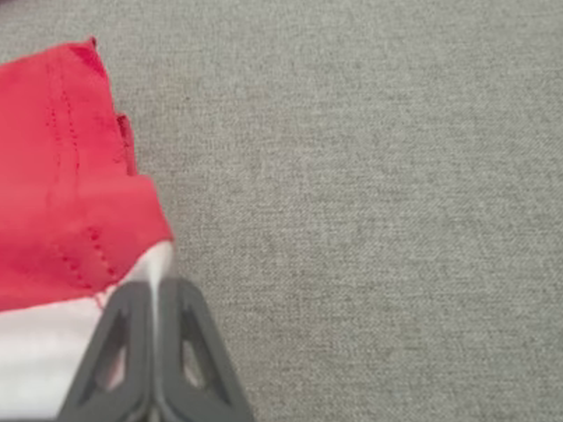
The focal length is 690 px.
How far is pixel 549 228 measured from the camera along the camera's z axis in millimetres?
198

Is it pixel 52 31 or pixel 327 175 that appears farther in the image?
pixel 52 31

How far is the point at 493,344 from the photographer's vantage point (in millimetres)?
171

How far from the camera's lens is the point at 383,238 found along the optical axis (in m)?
0.193

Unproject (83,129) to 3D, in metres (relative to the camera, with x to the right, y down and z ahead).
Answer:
(-0.062, -0.026, 0.211)

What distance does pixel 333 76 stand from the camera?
24.7 cm

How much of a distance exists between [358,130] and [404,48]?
0.053m

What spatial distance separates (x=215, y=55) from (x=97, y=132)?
0.066 meters

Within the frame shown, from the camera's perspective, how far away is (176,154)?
0.217m

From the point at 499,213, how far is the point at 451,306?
3.7 centimetres

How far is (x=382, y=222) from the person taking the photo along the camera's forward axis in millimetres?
198

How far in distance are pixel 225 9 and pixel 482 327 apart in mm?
172

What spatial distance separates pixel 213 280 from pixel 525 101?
12.3cm

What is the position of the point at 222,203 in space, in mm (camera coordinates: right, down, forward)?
(-17, -2, 201)

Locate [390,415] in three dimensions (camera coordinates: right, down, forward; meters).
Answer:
(0.025, 0.046, 0.156)

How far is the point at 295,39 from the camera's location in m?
0.265

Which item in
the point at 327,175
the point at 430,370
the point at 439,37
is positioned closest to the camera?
the point at 430,370

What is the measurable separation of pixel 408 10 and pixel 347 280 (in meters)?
0.141

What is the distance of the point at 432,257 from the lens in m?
0.190

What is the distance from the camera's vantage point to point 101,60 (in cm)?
25.6

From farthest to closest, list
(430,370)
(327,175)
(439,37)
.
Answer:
1. (439,37)
2. (327,175)
3. (430,370)

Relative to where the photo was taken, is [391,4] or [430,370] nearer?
[430,370]
